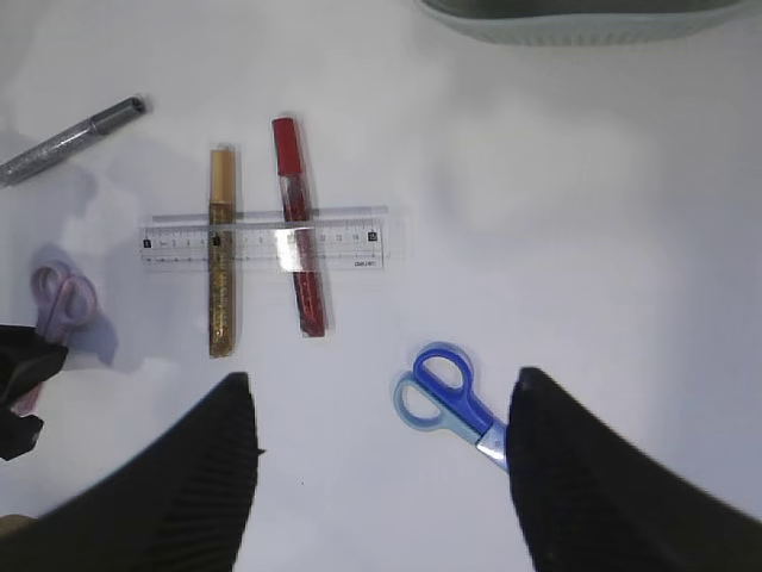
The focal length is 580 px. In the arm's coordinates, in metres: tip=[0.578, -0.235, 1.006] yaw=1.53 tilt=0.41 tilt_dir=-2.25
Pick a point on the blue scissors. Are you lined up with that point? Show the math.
Blue scissors: at (464, 414)
Going straight down, the gripper lands at: (498, 242)
Gap right in the picture: about -0.014 m
Gap up in the picture: about -0.097 m
Picture right, in the arm's axes = (cos(yaw), sin(yaw)) = (cos(1.53), sin(1.53)) = (0.041, 0.999)
Picture up, in the arm's axes = (-sin(yaw), cos(yaw)) = (-0.999, 0.041)
Move = gap right * picture right + gap up * picture up = -0.014 * (0.041, 0.999) + (-0.097) * (-0.999, 0.041) = (0.096, -0.018) m
Target = tip + move = (0.578, -0.235) + (0.096, -0.018) = (0.674, -0.253) m
Distance to move = sqrt(0.096^2 + (-0.018)^2) = 0.098 m
Lined up (within 0.02 m)? 0.098 >= 0.02, so no
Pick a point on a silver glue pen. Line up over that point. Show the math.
Silver glue pen: at (88, 131)
Going straight down, the gripper lands at: (498, 242)
Gap right in the picture: about -0.265 m
Gap up in the picture: about 0.061 m
Picture right, in the arm's axes = (cos(yaw), sin(yaw)) = (cos(1.53), sin(1.53)) = (0.041, 0.999)
Picture up, in the arm's axes = (-sin(yaw), cos(yaw)) = (-0.999, 0.041)
Move = gap right * picture right + gap up * picture up = -0.265 * (0.041, 0.999) + 0.061 * (-0.999, 0.041) = (-0.072, -0.262) m
Target = tip + move = (0.578, -0.235) + (-0.072, -0.262) = (0.506, -0.497) m
Distance to move = sqrt((-0.072)^2 + (-0.262)^2) = 0.272 m
Lined up to begin with (within 0.02 m)? 0.272 >= 0.02, so no
